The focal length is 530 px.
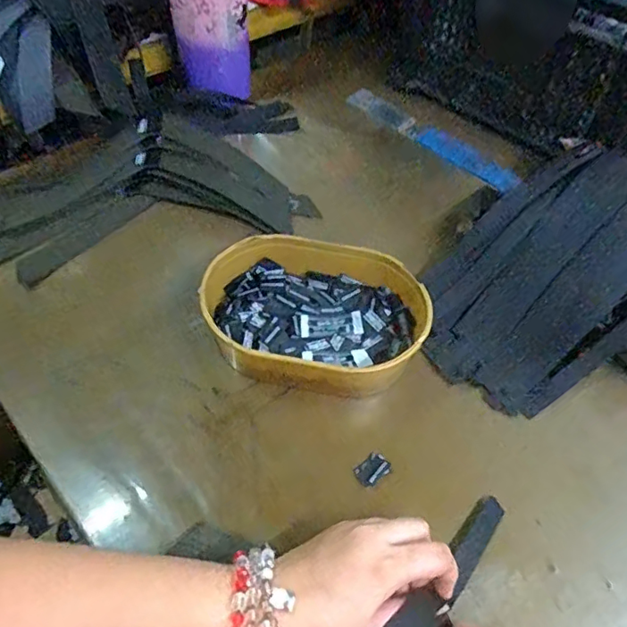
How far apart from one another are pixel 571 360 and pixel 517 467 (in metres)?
0.10

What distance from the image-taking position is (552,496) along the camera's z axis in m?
0.42

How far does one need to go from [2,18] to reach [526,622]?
69.0cm

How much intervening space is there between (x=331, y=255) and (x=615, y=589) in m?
0.34

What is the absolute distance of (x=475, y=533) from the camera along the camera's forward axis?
0.39 m

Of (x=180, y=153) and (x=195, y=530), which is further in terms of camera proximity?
(x=180, y=153)

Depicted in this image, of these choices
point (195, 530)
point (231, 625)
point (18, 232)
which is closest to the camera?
point (231, 625)

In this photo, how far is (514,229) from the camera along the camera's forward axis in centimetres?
49.1

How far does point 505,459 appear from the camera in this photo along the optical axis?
1.412ft

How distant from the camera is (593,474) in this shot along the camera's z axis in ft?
1.38

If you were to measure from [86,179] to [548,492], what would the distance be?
530 millimetres

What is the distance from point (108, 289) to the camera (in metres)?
0.55

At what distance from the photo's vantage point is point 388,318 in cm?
47.1

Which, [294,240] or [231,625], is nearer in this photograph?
[231,625]

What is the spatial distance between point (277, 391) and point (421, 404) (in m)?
0.12

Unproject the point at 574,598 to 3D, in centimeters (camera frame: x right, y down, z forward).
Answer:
(18.4, 20.0, 37.4)

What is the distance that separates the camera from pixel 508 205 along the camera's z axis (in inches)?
19.73

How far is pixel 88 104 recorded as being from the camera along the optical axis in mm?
600

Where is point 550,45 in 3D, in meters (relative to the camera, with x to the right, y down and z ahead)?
(0.257, -0.290, 0.577)

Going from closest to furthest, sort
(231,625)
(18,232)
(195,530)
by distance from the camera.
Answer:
(231,625) → (195,530) → (18,232)

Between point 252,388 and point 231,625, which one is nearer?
point 231,625

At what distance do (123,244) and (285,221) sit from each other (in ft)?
0.56

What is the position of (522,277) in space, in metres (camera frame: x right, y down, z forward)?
(0.186, -0.032, 0.475)
